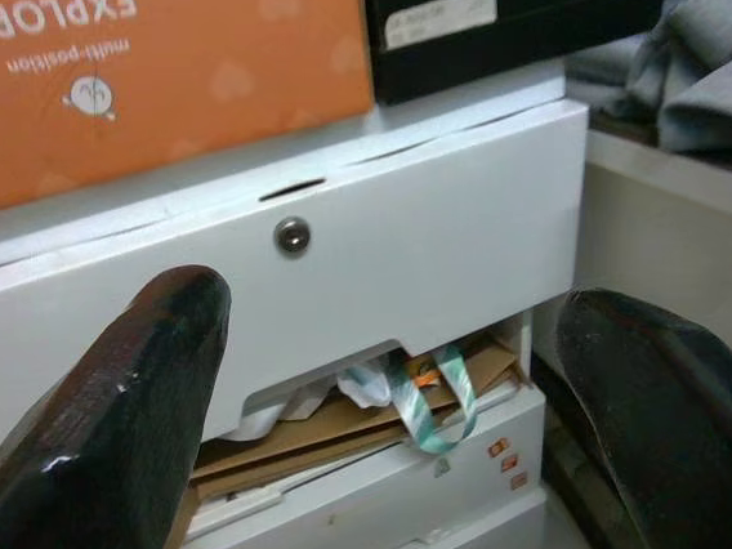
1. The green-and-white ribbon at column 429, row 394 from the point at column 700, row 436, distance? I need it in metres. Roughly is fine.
~0.39 metres
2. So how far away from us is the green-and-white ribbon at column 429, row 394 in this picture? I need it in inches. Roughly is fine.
It's roughly 17 inches from the lens.
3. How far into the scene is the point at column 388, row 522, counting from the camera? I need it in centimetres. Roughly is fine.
Estimated at 50 centimetres.
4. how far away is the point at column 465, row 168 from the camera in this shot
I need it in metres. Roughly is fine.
I'd estimate 0.32 metres.
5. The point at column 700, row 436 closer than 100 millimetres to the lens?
Yep.
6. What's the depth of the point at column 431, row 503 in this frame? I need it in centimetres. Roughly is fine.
Maybe 51 centimetres.
